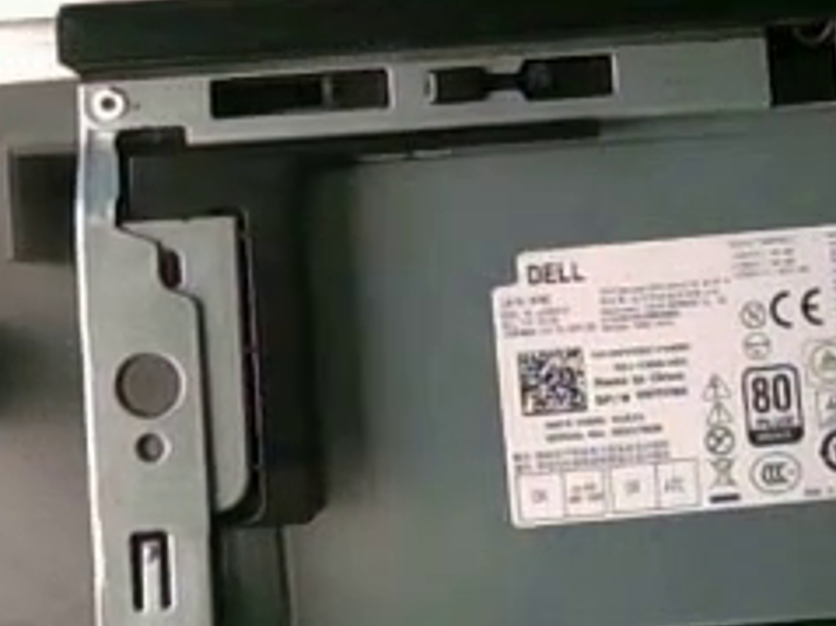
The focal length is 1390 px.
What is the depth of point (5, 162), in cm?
32.8
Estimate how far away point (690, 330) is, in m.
0.216
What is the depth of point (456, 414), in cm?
21.5
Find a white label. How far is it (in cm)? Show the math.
Pixel: (753, 368)
Endpoints: (734, 234), (758, 509)
Apparent size = √((758 - 734)² + (509 - 234)²) = 276 px
Physical size ≈ 4.3 cm
Depth = focal length × physical size / apparent size = 1390 × 4.3 / 276 = 21.7 cm
